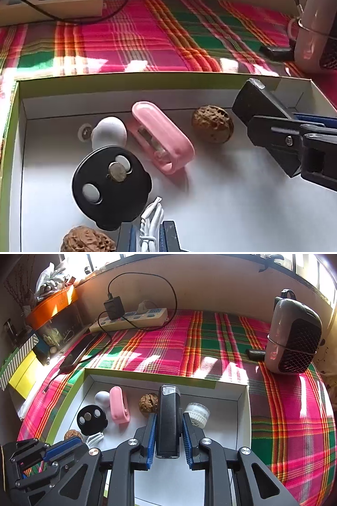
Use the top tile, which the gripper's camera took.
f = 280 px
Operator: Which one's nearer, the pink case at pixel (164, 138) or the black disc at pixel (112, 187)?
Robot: The black disc.
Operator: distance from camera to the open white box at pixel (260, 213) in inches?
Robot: 6.5 in.
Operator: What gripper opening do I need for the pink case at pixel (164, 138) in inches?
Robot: 1.0 in.
